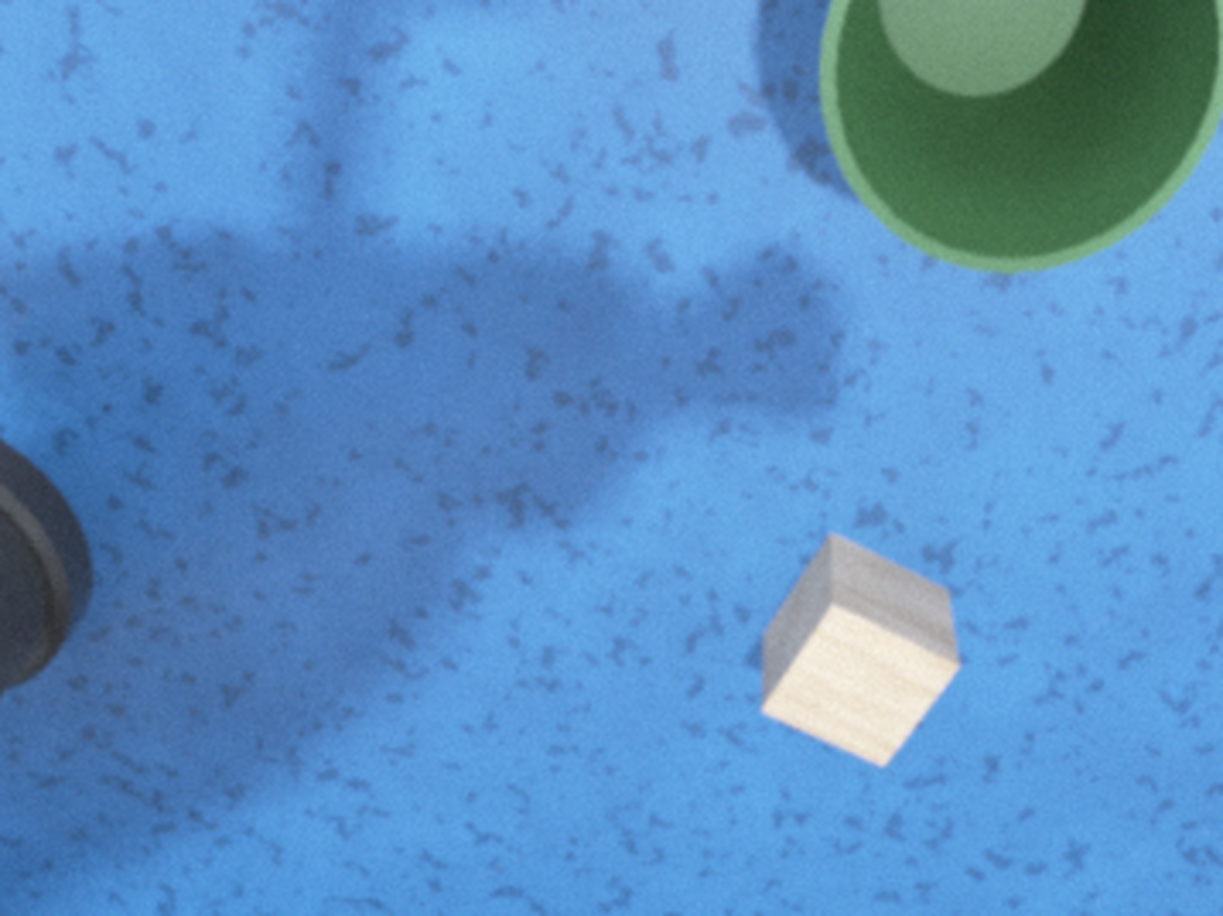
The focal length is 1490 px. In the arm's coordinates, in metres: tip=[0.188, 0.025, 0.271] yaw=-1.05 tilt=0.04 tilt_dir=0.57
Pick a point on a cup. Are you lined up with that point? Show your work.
Cup: at (1026, 56)
Going straight down, the gripper lands at: (751, 15)
Error right in the picture ≈ 0.066 m
Error up in the picture ≈ -0.007 m
Picture right, in the arm's axes = (cos(yaw), sin(yaw)) = (cos(-1.05), sin(-1.05)) = (0.498, -0.867)
Picture up, in the arm's axes = (-sin(yaw), cos(yaw)) = (0.867, 0.498)
Move = error right × picture right + error up × picture up = 0.066 × (0.498, -0.867) + (-0.007) × (0.867, 0.498) = (0.027, -0.061) m
Target = tip + move = (0.188, 0.025) + (0.027, -0.061) = (0.215, -0.036) m
Distance to move = √(0.027² + (-0.061)²) = 0.067 m
Lined up (within 0.02 m)? 0.067 ≥ 0.02, so no
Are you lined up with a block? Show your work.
Block: at (859, 651)
Going straight down, the gripper lands at: (751, 15)
Error right in the picture ≈ 0.034 m
Error up in the picture ≈ -0.156 m
Picture right, in the arm's axes = (cos(yaw), sin(yaw)) = (cos(-1.05), sin(-1.05)) = (0.498, -0.867)
Picture up, in the arm's axes = (-sin(yaw), cos(yaw)) = (0.867, 0.498)
Move = error right × picture right + error up × picture up = 0.034 × (0.498, -0.867) + (-0.156) × (0.867, 0.498) = (-0.118, -0.107) m
Target = tip + move = (0.188, 0.025) + (-0.118, -0.107) = (0.070, -0.082) m
Distance to move = √((-0.118)² + (-0.107)²) = 0.159 m
Lined up (within 0.02 m)? 0.159 ≥ 0.02, so no
